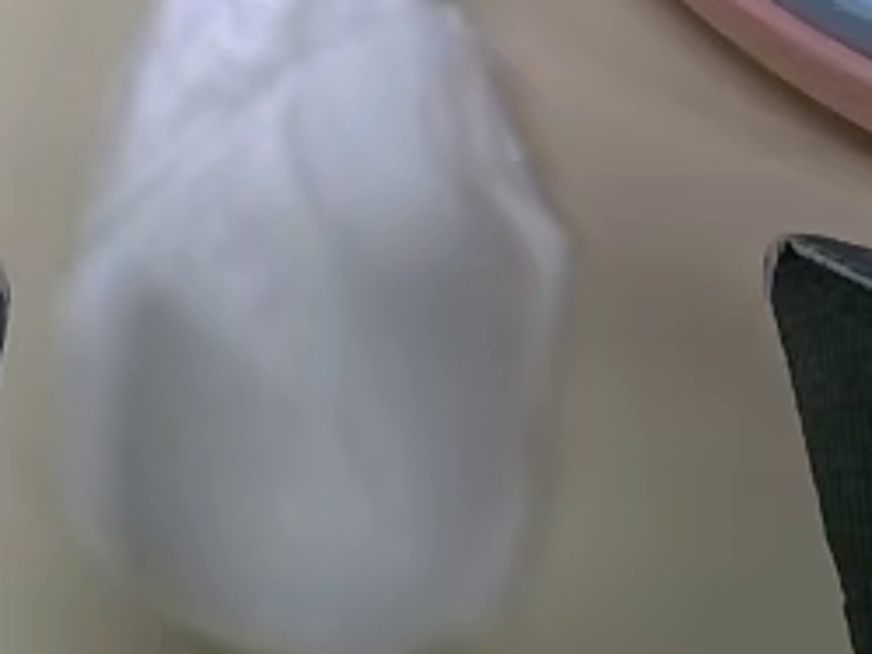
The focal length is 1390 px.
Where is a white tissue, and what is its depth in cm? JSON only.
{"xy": [309, 306], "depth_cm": 13.5}
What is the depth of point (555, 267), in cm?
14.2
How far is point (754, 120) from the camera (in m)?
0.163
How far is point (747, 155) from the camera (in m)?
0.160
